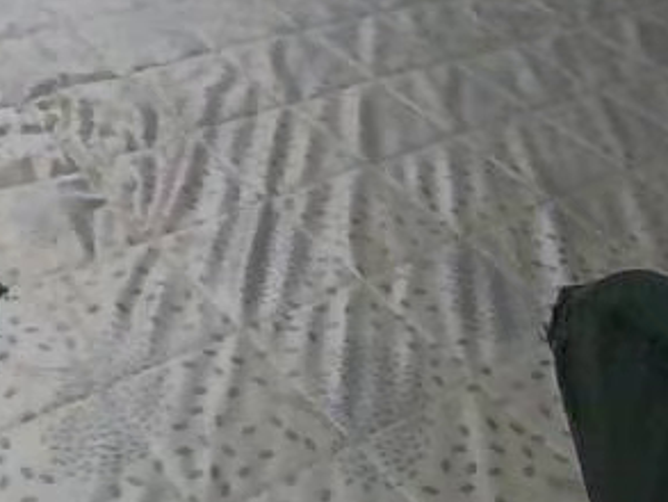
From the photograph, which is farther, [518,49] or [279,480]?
[518,49]

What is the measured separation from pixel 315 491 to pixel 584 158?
40.8 centimetres

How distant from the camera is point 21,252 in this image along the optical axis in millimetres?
556

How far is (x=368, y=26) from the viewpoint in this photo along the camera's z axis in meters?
0.866

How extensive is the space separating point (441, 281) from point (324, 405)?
0.458ft

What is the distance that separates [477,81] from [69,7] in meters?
0.364

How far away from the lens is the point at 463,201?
2.247ft

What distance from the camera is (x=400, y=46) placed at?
33.45 inches

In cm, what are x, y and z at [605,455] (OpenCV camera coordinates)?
(2.7, 2.1, 9.8)

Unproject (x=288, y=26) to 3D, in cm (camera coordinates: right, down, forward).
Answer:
(-4.2, -20.2, 83.9)

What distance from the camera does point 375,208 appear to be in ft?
2.162

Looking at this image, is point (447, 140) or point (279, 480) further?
point (447, 140)

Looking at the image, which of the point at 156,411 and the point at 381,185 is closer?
the point at 156,411

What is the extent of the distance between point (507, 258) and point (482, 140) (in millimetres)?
143

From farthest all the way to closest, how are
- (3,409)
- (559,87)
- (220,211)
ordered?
(559,87)
(220,211)
(3,409)

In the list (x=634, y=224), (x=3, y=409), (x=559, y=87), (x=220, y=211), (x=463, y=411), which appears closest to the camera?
(x=3, y=409)

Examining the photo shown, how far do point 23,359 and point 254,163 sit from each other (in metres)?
0.245

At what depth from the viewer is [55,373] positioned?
19.31 inches

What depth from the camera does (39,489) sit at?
17.12 inches

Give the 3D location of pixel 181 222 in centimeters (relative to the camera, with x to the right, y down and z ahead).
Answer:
(-10.1, -1.8, 60.8)

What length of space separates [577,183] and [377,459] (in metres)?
0.330

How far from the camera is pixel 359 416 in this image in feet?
1.682

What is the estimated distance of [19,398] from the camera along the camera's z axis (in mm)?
473
